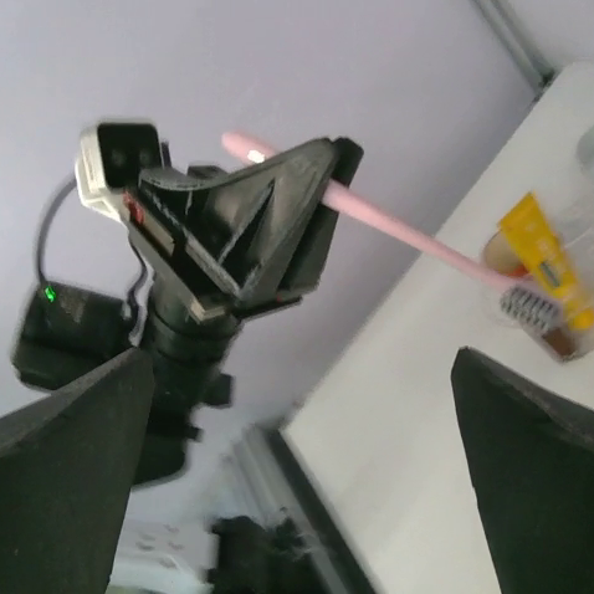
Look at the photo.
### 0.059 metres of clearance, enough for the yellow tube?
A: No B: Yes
B

